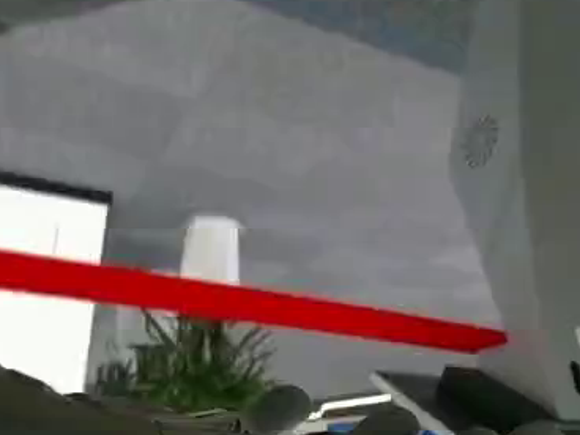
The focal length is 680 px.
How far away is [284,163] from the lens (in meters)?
2.471

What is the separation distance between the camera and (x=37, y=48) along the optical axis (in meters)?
1.896

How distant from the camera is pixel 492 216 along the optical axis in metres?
1.066

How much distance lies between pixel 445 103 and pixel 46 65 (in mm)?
1116

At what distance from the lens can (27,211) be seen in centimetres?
271.0

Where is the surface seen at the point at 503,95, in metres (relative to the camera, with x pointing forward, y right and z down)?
(1.102, 0.349, -0.199)

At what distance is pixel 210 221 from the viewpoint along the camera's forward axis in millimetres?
3034

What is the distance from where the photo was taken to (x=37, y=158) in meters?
2.547

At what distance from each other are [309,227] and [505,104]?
202.1 cm

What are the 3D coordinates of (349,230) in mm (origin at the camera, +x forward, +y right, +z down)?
(3086, 273, 63)

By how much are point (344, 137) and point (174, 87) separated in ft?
1.841

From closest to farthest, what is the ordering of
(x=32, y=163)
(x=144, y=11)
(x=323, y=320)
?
(x=323, y=320) → (x=144, y=11) → (x=32, y=163)

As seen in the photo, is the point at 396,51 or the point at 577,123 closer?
the point at 577,123

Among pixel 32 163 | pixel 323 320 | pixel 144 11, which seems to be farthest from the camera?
pixel 32 163

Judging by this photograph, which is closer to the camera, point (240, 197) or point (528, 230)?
point (528, 230)

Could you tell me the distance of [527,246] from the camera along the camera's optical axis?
3.192ft

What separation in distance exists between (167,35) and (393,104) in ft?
2.196

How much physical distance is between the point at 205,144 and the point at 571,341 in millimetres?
1645

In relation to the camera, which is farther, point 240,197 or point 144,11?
point 240,197

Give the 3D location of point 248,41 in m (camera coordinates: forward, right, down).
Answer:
(1.805, -0.099, -0.442)

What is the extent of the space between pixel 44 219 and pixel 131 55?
3.504ft

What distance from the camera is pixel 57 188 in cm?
277.9

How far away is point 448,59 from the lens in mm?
1815
